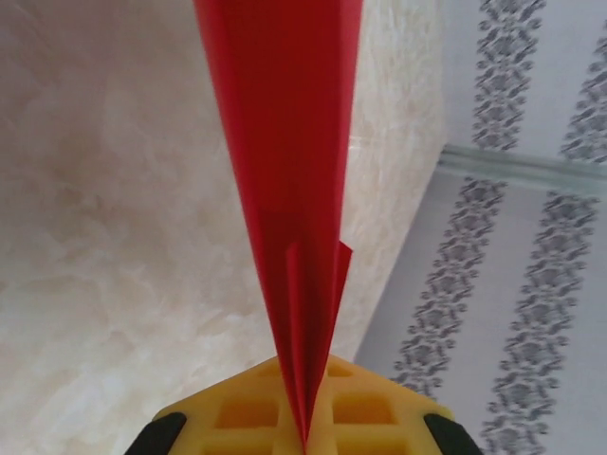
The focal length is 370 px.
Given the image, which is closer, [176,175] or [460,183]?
[176,175]

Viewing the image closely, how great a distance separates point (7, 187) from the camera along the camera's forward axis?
4.80 inches

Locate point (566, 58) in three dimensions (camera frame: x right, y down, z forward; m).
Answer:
(0.334, -0.220, 0.468)

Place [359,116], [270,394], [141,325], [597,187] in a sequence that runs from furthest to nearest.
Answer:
1. [597,187]
2. [359,116]
3. [141,325]
4. [270,394]

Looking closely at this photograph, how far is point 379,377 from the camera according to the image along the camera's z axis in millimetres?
76

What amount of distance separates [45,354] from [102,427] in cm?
5.6

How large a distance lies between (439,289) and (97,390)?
1.733ft

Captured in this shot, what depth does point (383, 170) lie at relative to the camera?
0.412 m

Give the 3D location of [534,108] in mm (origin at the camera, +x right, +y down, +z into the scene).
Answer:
(343, -183, 549)

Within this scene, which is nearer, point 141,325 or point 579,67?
point 141,325

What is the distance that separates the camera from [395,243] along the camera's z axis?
1.745 feet

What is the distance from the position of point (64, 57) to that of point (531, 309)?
61.0 cm

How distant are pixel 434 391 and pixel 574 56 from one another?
0.477 metres

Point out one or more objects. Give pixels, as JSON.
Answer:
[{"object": "red folded layers", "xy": [285, 180]}]

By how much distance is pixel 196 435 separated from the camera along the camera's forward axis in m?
0.059

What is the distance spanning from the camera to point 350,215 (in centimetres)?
36.8

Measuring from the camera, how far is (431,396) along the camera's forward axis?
524 mm

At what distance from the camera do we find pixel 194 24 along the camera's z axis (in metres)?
0.166
